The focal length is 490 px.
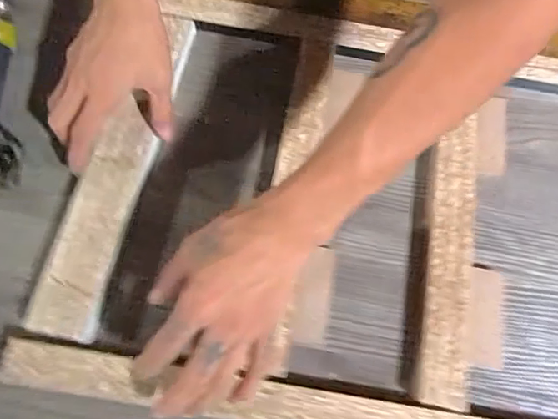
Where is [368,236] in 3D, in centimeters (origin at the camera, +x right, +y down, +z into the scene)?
(8.2, 2.3, 46.2)

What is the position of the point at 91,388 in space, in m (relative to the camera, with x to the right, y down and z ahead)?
(-0.147, 0.137, 0.417)

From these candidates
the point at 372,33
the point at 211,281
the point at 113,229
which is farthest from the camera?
the point at 372,33

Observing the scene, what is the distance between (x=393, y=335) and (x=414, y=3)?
334 mm

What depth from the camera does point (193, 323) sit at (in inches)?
13.66

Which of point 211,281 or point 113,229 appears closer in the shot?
point 211,281

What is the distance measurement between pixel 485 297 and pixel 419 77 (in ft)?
0.762

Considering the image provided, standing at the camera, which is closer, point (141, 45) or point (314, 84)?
point (141, 45)

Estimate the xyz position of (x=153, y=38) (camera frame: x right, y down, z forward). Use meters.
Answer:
(-0.107, -0.145, 0.406)

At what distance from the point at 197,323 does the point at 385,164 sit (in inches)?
6.52

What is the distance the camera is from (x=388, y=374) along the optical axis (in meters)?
0.435

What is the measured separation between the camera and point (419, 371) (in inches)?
16.72

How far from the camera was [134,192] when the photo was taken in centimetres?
45.9

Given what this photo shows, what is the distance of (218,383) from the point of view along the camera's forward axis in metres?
0.368

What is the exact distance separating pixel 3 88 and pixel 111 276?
0.215 metres

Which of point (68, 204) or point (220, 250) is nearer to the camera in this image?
point (220, 250)

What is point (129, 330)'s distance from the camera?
1.463 ft

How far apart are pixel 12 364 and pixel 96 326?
64 millimetres

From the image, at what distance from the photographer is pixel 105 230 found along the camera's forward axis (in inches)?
17.49

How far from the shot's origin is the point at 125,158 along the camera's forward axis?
46.0 centimetres

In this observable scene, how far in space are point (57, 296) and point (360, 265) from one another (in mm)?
260

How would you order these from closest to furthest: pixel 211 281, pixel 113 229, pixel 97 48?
pixel 211 281 < pixel 97 48 < pixel 113 229

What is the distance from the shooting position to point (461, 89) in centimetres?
30.6
